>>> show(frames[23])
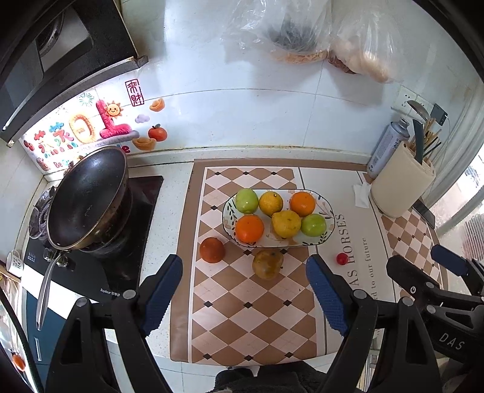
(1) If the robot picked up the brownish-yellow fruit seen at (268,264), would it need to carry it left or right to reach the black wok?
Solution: left
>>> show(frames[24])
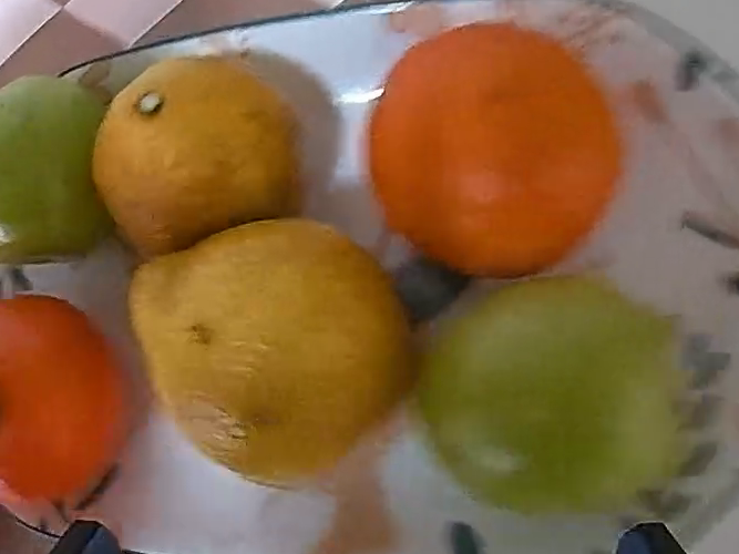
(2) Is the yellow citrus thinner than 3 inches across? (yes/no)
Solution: yes
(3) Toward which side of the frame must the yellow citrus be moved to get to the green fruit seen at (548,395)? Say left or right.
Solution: right
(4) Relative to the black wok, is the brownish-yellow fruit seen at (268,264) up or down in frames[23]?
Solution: down
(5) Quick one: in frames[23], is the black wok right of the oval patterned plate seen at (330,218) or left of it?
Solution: left
